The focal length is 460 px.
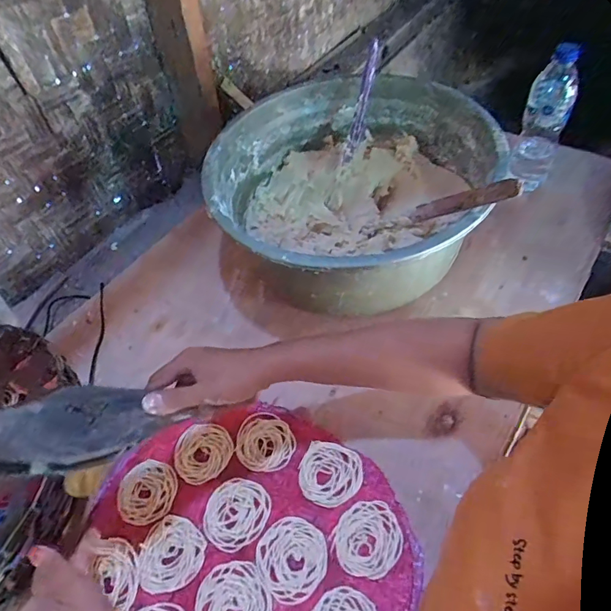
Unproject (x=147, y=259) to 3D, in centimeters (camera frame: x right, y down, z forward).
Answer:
(-26.9, -7.9, 78.3)

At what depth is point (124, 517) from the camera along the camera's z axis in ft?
1.70

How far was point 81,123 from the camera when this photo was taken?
0.82 metres

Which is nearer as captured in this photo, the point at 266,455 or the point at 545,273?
the point at 266,455

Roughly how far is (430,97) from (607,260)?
14.37 inches

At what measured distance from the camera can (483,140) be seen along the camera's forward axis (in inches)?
24.61

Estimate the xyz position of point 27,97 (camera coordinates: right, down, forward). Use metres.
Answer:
(-0.447, -0.335, 0.738)

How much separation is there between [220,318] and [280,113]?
13.94 inches

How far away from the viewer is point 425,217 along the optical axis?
0.61 metres

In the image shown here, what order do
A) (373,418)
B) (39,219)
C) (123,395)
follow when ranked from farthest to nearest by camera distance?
1. (39,219)
2. (373,418)
3. (123,395)

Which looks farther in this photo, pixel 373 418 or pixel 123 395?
pixel 373 418

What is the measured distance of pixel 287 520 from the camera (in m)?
0.50

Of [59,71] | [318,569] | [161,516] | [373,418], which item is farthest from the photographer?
[59,71]

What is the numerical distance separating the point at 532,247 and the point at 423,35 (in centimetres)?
93.2

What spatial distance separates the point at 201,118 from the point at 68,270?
0.43 metres

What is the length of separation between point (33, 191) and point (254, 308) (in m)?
0.46

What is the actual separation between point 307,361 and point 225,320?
0.29 meters

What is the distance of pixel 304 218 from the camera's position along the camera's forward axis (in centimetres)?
76.9

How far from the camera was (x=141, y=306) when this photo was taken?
0.72 m

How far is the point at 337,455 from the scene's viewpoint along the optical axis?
0.55 metres

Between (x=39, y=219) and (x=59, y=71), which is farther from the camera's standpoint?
(x=39, y=219)

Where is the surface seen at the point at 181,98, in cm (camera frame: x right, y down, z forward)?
(-25.9, -43.3, 95.7)

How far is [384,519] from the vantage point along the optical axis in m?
0.50
